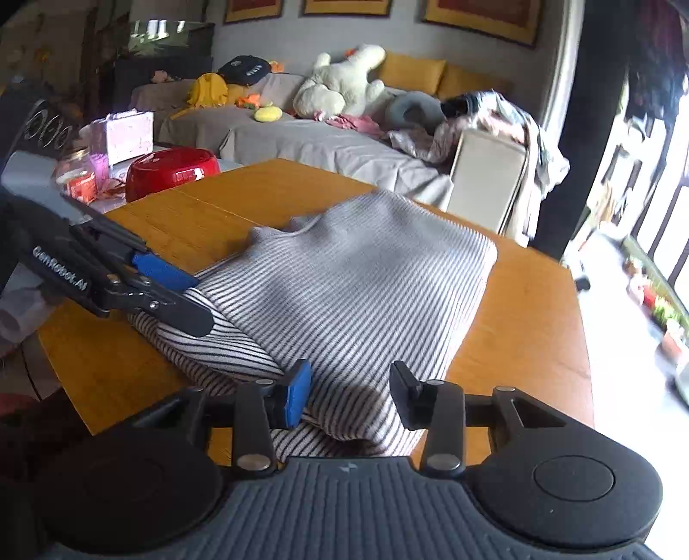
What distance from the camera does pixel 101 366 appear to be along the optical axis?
0.169 meters

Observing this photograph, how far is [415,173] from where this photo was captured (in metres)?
1.077

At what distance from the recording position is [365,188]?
531 millimetres

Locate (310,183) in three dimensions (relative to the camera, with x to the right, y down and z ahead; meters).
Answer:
(-0.063, -0.180, 0.510)

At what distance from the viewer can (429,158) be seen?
110.5cm

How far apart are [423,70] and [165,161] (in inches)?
59.80

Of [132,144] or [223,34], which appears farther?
[223,34]

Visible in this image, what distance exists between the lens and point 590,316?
1375mm

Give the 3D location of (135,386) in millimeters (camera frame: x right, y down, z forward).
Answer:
(-137, 60, 166)

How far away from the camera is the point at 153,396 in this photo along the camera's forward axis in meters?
0.164

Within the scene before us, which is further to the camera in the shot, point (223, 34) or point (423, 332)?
point (223, 34)

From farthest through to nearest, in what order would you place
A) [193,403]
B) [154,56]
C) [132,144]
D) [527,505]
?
[154,56]
[132,144]
[193,403]
[527,505]

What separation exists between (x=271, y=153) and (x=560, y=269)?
4.185ft

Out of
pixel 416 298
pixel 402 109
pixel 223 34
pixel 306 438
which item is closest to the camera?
pixel 306 438

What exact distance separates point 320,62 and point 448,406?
79.93 inches

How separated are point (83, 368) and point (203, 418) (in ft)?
0.551

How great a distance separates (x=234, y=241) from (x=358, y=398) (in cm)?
23.5

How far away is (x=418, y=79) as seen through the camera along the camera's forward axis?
148.6cm

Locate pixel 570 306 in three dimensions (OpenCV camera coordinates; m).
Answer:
(0.290, 0.019, 0.346)

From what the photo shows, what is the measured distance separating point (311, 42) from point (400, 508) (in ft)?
7.996

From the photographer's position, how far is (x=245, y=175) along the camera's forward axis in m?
0.499

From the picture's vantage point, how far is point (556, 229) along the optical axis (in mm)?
1316
